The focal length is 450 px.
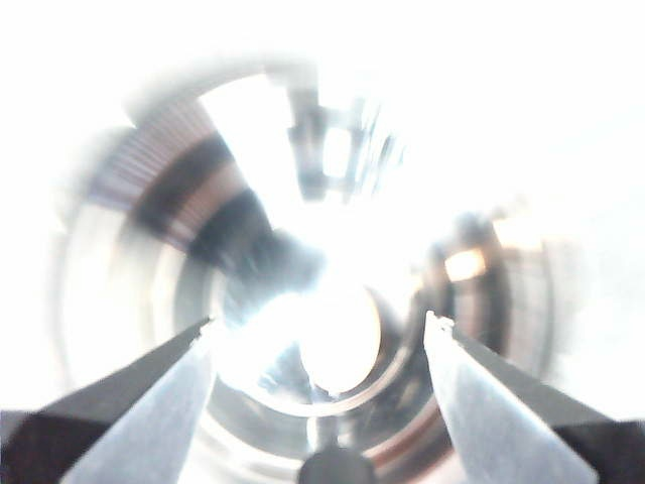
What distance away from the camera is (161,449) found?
94 mm

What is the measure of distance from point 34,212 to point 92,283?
189 mm

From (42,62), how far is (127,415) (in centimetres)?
38.6

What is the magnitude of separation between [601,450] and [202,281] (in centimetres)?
25.0

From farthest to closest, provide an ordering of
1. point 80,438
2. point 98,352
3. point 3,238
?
point 3,238 > point 98,352 > point 80,438

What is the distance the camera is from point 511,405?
8.8 centimetres

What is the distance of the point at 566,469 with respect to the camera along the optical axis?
2.86 inches

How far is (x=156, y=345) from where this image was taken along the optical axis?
249 mm

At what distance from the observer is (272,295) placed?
312 mm

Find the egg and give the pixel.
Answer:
(342, 348)

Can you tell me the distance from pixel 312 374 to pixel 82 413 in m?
0.233

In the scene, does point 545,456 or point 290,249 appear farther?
point 290,249

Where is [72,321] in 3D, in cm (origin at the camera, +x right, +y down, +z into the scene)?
(-11.4, 3.5, 20.1)

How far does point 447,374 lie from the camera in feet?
0.382

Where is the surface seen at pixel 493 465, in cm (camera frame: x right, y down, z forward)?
(3.4, 4.7, 9.5)

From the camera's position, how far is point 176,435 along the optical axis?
100 millimetres

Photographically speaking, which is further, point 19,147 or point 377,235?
point 19,147

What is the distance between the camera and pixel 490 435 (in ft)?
0.315
